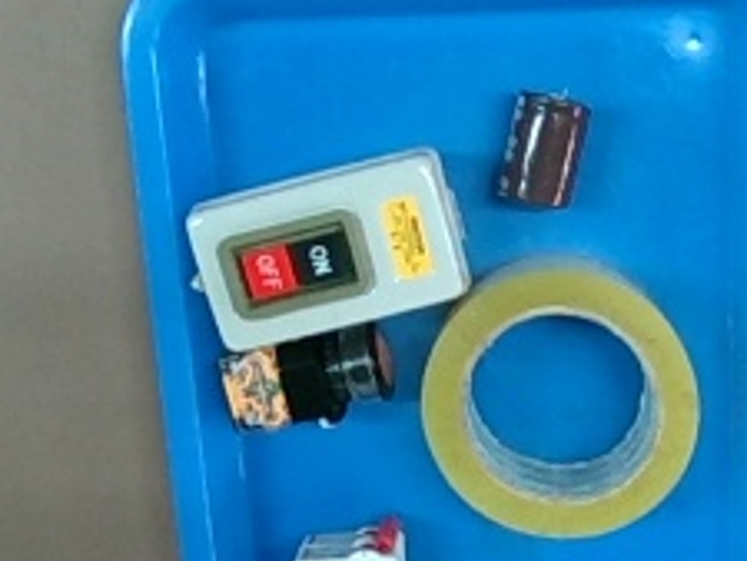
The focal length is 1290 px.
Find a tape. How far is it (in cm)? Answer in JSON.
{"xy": [449, 406], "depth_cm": 51.5}
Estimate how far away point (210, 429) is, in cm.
53.9
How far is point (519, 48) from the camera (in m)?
0.521
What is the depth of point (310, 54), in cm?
51.9
